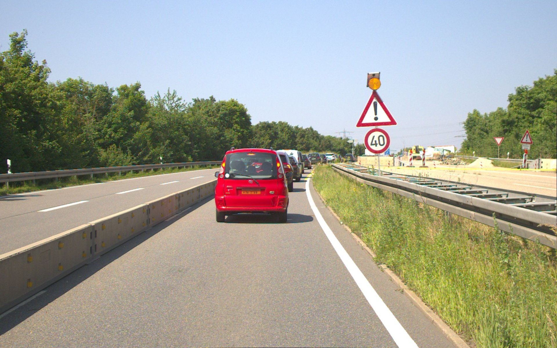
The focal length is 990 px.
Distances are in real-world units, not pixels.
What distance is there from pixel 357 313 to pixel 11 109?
39.9 metres

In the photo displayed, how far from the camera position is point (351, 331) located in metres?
8.78

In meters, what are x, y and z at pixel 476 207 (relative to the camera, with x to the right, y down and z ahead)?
(2.53, 0.46, 12.57)

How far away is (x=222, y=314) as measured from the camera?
31.8 ft

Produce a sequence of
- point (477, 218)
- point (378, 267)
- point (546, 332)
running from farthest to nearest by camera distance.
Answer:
1. point (378, 267)
2. point (477, 218)
3. point (546, 332)

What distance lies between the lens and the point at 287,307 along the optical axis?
998cm

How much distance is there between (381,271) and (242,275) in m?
1.94

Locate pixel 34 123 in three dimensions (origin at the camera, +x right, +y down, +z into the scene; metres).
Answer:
(-12.57, -2.42, 51.58)

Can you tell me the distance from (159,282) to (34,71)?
4525 centimetres

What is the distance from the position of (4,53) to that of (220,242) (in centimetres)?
3234

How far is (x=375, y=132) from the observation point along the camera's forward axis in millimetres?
27813

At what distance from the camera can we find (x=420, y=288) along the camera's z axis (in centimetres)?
1066

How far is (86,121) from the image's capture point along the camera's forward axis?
67726 millimetres

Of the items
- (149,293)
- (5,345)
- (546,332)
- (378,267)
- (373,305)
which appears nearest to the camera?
(546,332)

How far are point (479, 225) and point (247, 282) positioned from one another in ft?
13.2

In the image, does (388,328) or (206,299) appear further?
(206,299)

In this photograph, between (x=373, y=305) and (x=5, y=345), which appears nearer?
(x=5, y=345)

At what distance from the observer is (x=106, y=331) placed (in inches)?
337

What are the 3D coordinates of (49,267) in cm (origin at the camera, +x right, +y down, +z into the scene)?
(-248, 106, 1086)

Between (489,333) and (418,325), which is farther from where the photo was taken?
(418,325)

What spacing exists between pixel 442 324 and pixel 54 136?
44.6 m

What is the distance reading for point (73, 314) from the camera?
9582 mm

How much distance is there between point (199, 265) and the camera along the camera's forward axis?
1374cm
